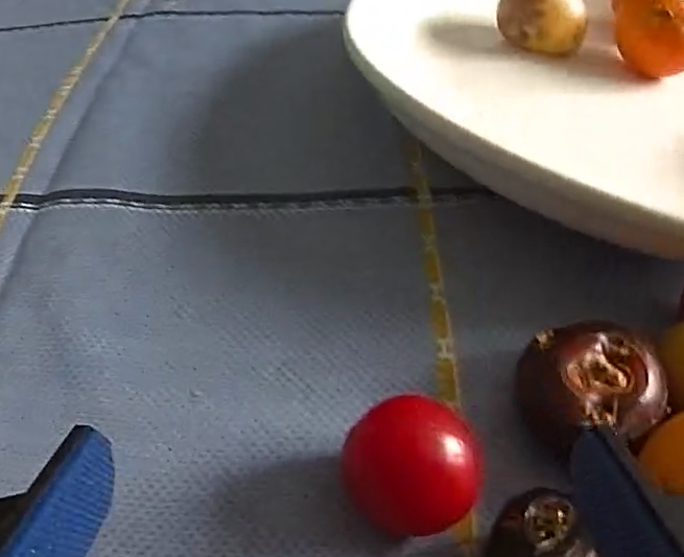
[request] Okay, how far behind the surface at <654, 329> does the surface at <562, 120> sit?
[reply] 64 millimeters
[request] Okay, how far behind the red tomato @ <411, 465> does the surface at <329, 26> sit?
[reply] 197 millimeters
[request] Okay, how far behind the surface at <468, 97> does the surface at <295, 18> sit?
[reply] 72 millimeters
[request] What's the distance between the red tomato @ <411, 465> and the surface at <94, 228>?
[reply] 144 millimeters
